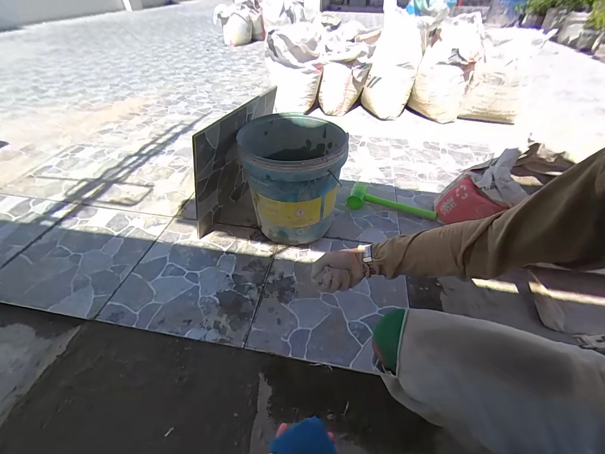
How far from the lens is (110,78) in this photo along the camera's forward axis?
74.87 inches

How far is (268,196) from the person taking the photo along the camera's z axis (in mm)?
738

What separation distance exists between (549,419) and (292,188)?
60.6 cm

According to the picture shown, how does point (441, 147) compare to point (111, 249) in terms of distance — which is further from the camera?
point (441, 147)

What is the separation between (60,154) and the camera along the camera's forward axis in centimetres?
121.4

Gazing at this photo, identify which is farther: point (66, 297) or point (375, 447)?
point (66, 297)

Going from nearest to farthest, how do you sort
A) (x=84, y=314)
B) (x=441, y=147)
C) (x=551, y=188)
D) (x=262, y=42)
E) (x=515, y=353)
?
1. (x=551, y=188)
2. (x=515, y=353)
3. (x=84, y=314)
4. (x=441, y=147)
5. (x=262, y=42)

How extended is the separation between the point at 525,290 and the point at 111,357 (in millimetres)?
1075

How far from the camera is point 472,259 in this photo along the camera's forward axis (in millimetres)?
437

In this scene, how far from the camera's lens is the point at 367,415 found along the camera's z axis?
0.561 meters

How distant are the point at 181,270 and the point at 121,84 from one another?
70.16 inches

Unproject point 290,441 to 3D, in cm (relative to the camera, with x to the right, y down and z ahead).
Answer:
(-1.7, 30.7, 37.8)

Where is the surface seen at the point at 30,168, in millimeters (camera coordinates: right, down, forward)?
(-1161, -248, 1136)

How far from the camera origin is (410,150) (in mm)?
1284

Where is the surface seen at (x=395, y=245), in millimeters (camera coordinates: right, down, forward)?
(187, 38, 529)

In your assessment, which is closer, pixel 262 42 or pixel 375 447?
pixel 375 447

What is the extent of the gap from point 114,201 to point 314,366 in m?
0.943

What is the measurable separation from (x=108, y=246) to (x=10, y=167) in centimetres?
76.5

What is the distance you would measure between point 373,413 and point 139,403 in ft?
1.616

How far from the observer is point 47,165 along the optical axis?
3.793ft

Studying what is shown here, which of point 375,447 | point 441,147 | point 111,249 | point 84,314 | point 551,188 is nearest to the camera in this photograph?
point 551,188

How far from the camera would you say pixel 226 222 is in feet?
3.074

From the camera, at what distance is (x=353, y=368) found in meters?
0.607
